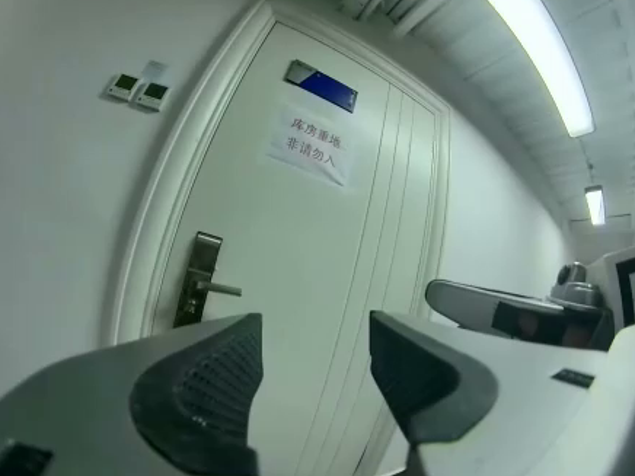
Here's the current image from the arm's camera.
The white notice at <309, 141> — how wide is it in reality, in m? 0.295 m.
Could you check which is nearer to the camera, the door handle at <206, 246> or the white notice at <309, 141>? The door handle.
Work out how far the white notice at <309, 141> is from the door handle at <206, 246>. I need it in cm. 46.4 cm.
